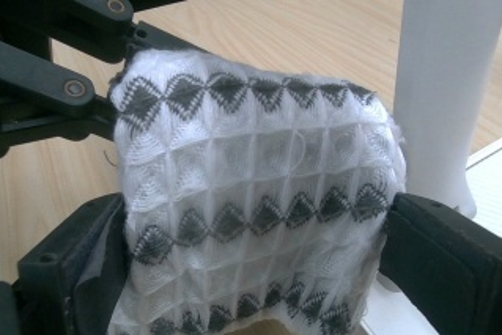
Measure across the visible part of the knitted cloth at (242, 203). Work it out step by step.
True size: about 6.2 cm
Edge pixels: (126, 201), (387, 206)
Size in pixels = sqrt((387 - 126)^2 + (206 - 201)^2) = 261 px
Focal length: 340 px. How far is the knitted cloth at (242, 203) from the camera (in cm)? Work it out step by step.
Depth = focal length * true size / size in pixels = 340 * 6.2 / 261 = 8.1 cm
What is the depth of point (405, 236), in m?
0.081
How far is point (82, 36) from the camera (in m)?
0.104
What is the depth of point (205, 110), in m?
0.080
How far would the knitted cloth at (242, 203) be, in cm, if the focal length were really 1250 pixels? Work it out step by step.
Depth = focal length * true size / size in pixels = 1250 * 6.2 / 261 = 29.7 cm
